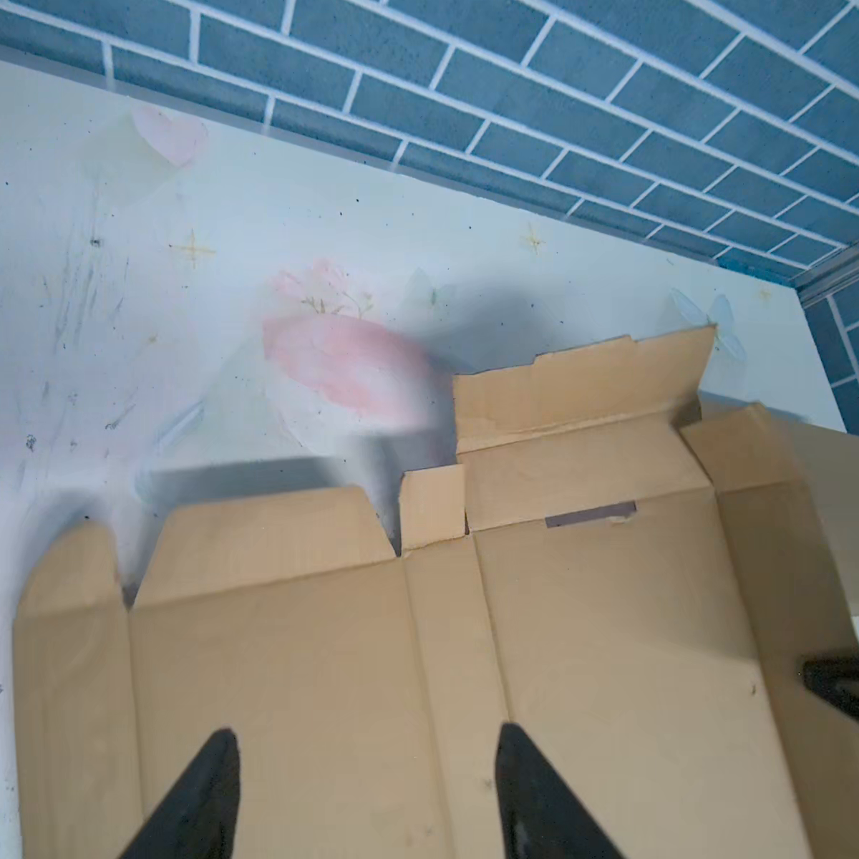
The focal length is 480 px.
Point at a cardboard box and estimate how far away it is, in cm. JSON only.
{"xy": [632, 600], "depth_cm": 30.2}
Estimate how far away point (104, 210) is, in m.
0.33
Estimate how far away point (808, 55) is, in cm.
40.6
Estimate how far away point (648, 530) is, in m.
0.31
